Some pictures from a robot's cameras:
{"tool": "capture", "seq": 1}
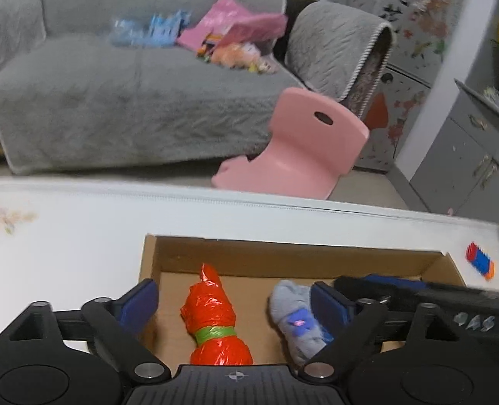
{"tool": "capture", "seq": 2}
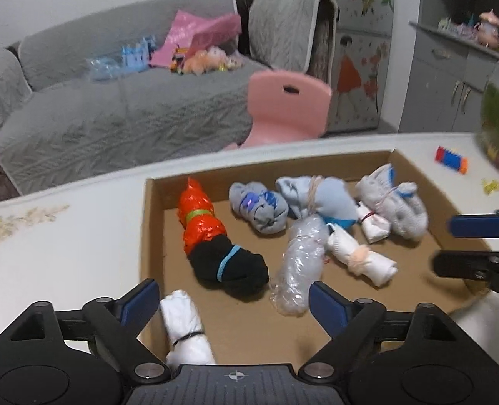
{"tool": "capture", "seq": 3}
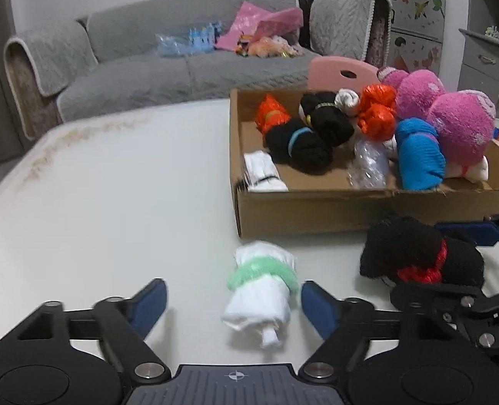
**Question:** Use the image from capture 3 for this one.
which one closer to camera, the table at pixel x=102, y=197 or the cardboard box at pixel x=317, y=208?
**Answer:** cardboard box

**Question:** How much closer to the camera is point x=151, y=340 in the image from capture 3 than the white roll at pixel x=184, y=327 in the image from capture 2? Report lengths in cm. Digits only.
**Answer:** 4.5

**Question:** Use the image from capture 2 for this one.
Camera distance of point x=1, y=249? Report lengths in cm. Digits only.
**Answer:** 28.4

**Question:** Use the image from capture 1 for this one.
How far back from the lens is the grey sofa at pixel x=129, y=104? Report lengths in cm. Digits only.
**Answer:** 79.7

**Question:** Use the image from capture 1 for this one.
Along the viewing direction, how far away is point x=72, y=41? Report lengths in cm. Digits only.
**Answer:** 92.3

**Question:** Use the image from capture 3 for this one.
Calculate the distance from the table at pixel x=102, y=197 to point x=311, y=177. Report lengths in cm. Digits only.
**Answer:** 20.8

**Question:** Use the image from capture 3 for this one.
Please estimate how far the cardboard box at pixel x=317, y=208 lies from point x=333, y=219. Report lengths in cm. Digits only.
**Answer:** 1.7

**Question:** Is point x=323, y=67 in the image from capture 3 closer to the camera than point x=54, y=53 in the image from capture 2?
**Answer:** yes

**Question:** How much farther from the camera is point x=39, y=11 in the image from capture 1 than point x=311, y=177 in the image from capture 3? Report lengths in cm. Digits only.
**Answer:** 55.3

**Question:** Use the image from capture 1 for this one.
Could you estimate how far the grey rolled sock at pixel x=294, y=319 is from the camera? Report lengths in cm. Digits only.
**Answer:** 19.8

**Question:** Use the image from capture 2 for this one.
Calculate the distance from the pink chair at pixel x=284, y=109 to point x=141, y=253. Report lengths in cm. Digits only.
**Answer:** 73.6

